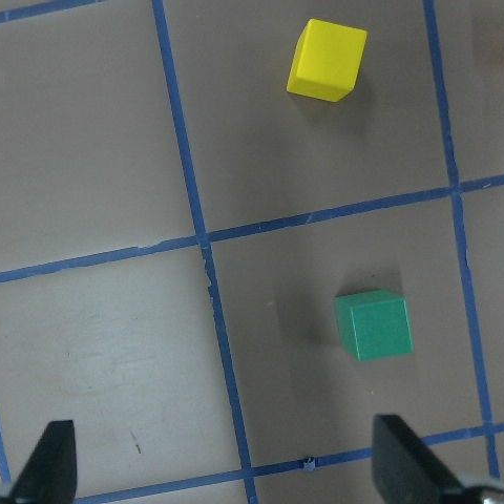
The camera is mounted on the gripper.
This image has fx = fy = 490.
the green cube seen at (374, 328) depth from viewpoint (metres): 0.423
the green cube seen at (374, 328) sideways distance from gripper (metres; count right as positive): +0.152
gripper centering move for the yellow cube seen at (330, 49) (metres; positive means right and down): [+0.107, -0.197]
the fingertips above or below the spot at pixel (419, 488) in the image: above
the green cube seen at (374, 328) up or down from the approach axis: down
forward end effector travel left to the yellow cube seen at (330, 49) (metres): 0.264
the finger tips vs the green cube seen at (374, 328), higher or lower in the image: lower
